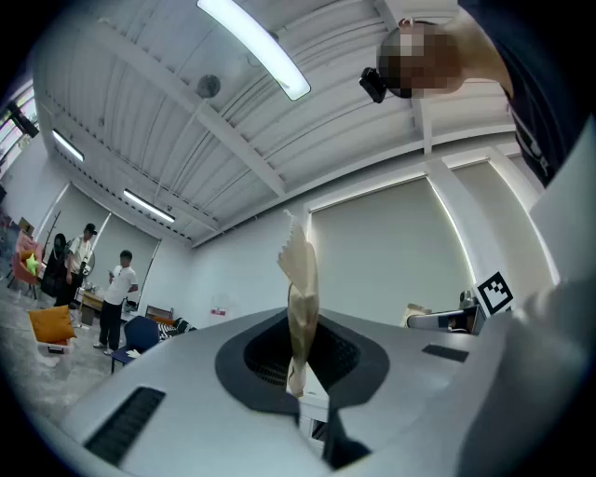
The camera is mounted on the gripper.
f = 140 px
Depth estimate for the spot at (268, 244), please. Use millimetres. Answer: About 1992 mm.
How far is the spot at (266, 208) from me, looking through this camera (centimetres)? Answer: About 227.7 cm from the camera.
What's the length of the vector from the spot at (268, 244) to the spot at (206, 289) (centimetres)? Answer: roughly 182.5 cm
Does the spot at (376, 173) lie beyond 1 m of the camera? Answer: Yes
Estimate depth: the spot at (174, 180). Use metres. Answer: Depth: 1.954 m.
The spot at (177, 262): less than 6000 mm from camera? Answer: Yes
